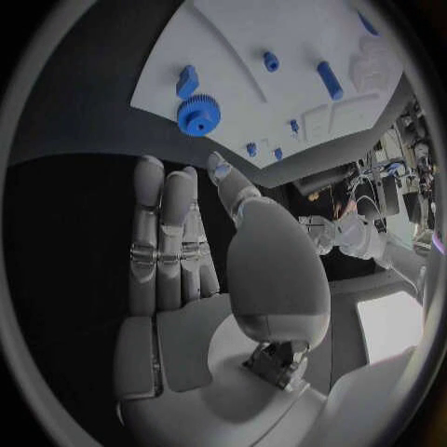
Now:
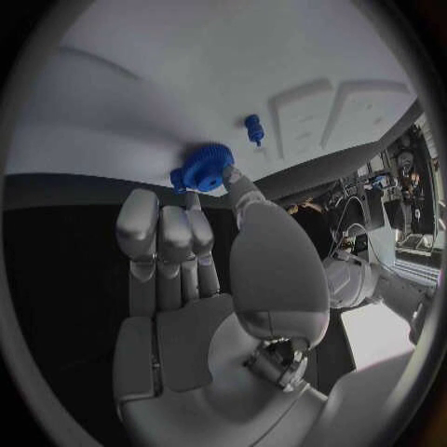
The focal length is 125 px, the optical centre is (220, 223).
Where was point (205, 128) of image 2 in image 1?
[274, 122]
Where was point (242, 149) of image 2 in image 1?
[285, 134]
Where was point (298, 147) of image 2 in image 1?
[314, 134]
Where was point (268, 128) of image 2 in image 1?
[299, 124]
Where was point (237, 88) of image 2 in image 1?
[290, 109]
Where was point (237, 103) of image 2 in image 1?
[289, 114]
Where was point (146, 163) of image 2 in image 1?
[240, 135]
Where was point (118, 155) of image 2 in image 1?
[232, 127]
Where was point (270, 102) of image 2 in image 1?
[302, 114]
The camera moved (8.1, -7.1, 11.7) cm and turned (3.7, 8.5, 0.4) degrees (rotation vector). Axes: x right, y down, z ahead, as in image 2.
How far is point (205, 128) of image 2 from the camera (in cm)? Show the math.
Match in image 1: (274, 122)
Lens distortion: too large to triangulate
Depth by eye: about 9.2 cm
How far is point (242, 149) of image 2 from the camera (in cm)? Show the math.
Match in image 1: (285, 134)
Lens distortion: too large to triangulate
Depth by eye: about 13.5 cm
